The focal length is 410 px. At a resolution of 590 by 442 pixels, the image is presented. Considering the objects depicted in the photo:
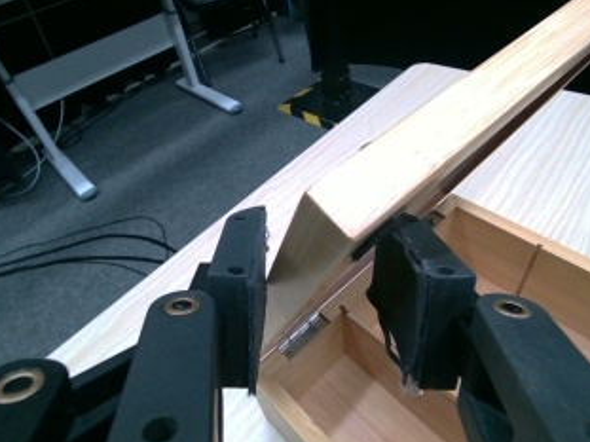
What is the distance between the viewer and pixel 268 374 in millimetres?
266

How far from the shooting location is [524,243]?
0.311m

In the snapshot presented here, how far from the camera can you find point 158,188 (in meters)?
1.586

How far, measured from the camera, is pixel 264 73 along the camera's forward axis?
86.31 inches

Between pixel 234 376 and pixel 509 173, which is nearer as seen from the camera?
pixel 234 376

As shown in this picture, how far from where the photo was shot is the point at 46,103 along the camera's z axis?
5.478ft

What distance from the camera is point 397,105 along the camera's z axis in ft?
2.004

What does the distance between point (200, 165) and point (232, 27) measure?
1351 mm

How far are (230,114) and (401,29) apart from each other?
872 millimetres

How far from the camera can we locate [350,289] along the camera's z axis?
0.295 m

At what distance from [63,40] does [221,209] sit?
1018 mm

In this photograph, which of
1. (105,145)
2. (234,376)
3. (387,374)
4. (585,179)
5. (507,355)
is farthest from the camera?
(105,145)

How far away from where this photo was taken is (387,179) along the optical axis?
0.265 ft

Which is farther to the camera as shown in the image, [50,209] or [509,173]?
[50,209]

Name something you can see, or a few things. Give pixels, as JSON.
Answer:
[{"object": "lid", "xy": [454, 116]}]

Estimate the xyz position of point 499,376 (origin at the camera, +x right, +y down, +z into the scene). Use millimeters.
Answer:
(30, 23, 61)

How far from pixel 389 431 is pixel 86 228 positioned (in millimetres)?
1439

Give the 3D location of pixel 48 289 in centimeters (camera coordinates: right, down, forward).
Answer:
(-78.8, 21.8, 128.4)
